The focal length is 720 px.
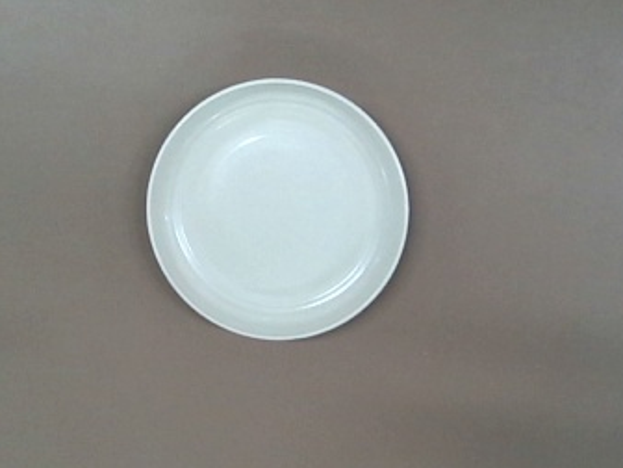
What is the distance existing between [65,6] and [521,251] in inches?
15.80

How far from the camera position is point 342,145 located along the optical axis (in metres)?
0.553

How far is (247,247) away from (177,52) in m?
0.159

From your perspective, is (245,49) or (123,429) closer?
(245,49)

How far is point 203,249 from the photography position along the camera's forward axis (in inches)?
22.39

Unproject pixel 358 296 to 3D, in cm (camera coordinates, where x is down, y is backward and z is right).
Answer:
(4.9, -56.2, 3.7)

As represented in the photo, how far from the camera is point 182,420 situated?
0.597m

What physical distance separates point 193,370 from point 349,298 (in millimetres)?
145

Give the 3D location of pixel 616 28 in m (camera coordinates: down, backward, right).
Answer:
(-0.153, -0.547, 0.229)

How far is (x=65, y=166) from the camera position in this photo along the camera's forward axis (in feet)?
1.862

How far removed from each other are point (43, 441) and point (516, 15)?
1.692ft

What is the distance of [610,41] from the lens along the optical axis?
549 millimetres

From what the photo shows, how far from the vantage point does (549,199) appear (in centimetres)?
56.6

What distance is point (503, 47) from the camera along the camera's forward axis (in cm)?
55.0

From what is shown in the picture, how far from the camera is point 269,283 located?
0.572m

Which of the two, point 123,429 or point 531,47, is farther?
point 123,429

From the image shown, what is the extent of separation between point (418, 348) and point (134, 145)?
10.97 inches

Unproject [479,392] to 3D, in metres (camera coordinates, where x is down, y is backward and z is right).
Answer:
(0.131, -0.588, 0.138)

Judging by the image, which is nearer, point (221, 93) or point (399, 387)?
point (221, 93)

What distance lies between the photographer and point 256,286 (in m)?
0.573

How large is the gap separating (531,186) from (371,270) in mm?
141
